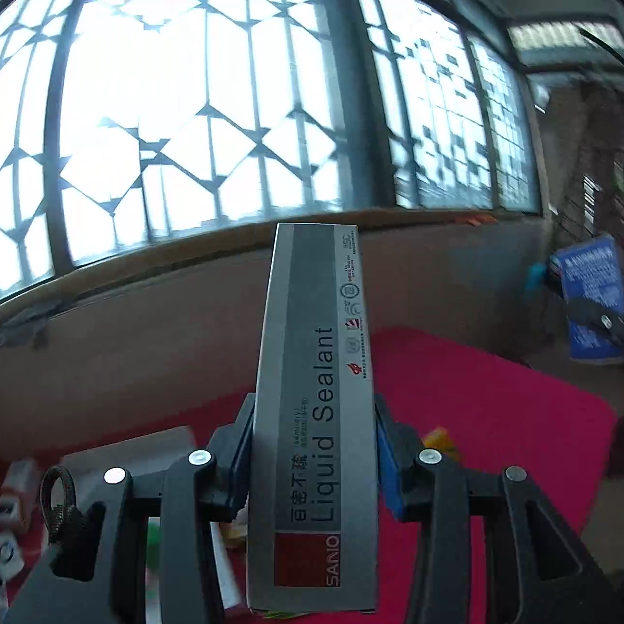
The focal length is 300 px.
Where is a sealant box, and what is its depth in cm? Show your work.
Location: (317, 408)
Opposite edges: (254, 419), (374, 418)
Span in pixels = sqrt((374 - 254)**2 + (419 - 418)**2) = 120 px
Real span ~ 4.1 cm
Depth = focal length * real span / span in pixels = 300 * 4.1 / 120 = 10.2 cm
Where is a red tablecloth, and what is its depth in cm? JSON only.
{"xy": [485, 408], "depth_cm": 40.9}
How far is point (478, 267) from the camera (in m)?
0.99
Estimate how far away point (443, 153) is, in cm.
109.1
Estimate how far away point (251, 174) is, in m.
0.72
